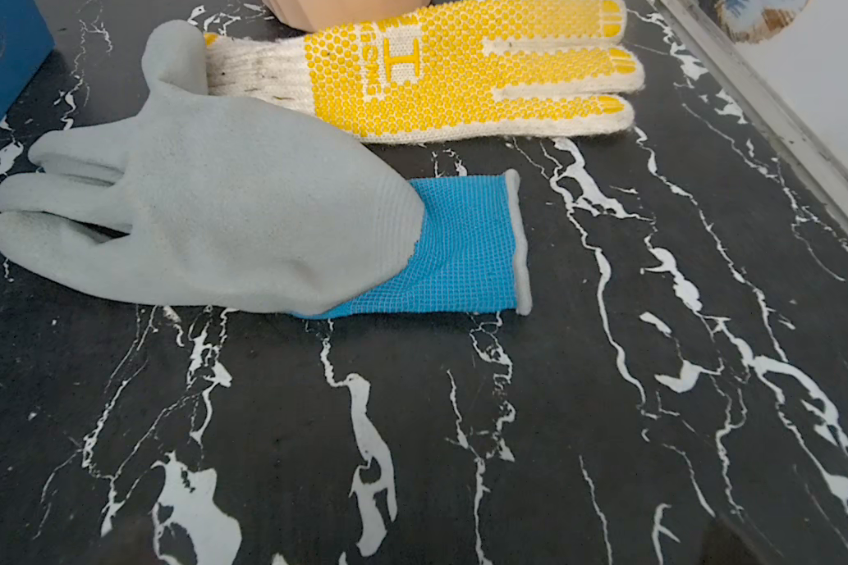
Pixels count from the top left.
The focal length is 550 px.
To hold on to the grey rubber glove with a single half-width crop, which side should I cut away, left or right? Right
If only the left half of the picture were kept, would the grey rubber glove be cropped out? No
